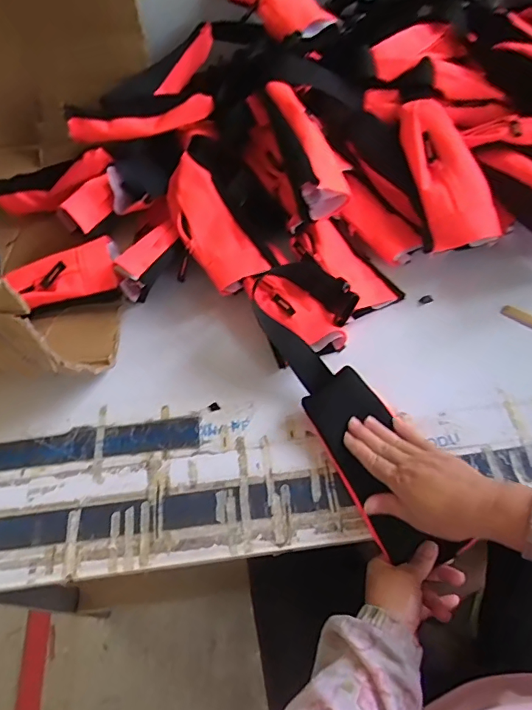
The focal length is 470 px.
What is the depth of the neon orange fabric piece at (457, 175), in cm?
63.7
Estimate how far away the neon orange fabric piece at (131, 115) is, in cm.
70.0
